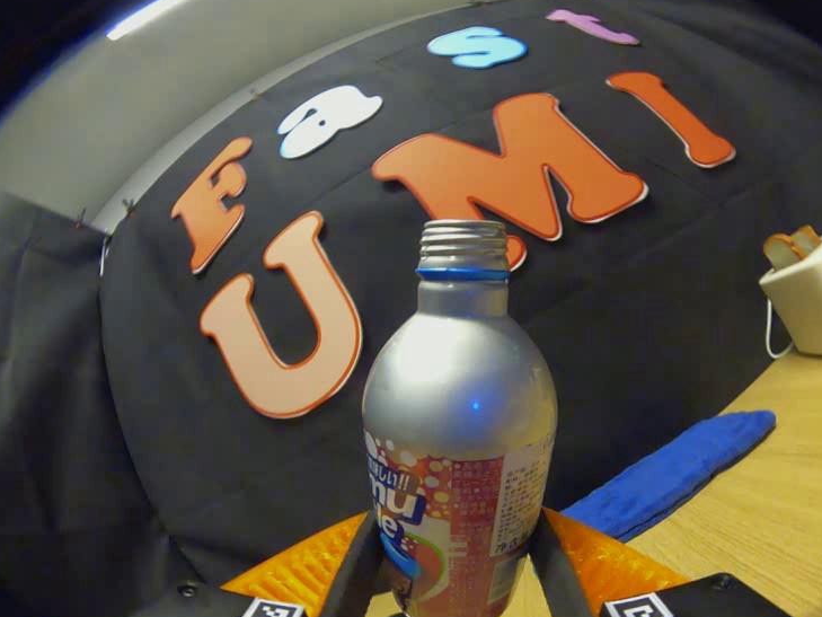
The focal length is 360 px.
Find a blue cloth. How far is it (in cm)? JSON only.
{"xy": [665, 479], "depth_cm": 26.1}
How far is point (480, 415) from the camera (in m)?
0.085
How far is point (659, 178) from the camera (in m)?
0.380
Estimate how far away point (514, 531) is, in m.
0.101
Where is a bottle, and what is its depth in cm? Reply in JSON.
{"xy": [460, 400], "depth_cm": 8.5}
